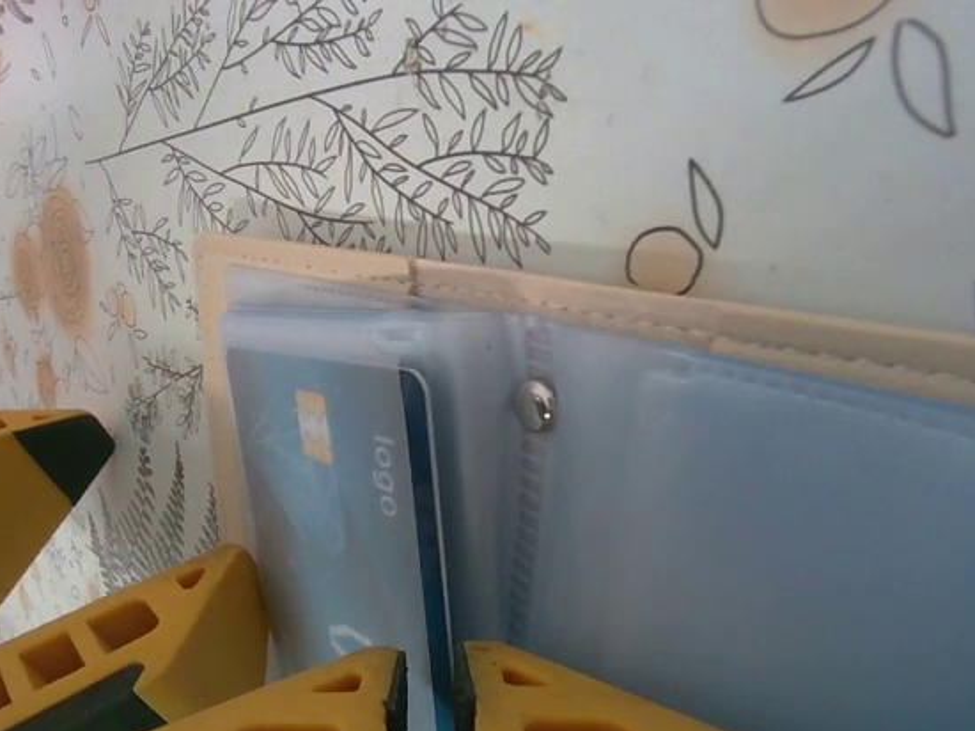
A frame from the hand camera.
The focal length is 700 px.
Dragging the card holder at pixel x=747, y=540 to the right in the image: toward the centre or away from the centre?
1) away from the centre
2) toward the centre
1) away from the centre
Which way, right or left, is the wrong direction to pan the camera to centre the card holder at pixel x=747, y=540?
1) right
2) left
2) left
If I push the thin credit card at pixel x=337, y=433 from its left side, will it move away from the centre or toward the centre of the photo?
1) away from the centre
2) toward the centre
2) toward the centre
